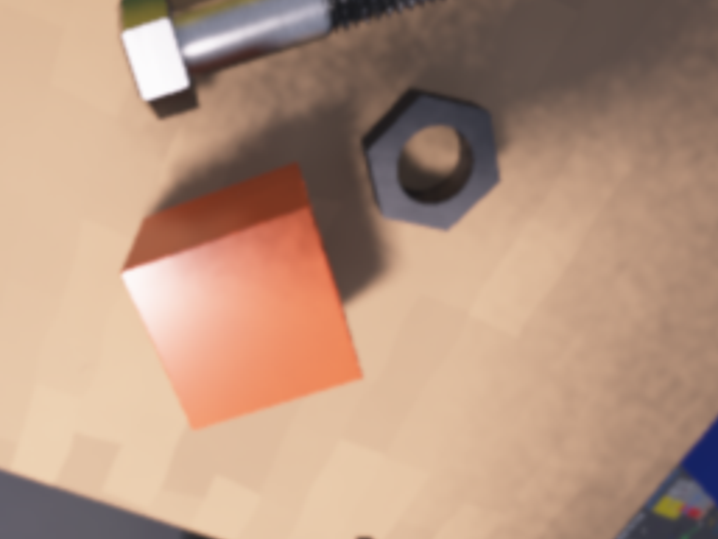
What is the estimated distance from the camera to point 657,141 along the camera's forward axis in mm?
290

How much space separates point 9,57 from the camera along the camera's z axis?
0.249 m

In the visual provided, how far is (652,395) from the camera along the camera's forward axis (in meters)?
0.325

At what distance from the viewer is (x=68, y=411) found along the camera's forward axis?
0.293m

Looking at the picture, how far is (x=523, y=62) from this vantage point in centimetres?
27.5

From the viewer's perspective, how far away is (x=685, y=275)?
309 millimetres
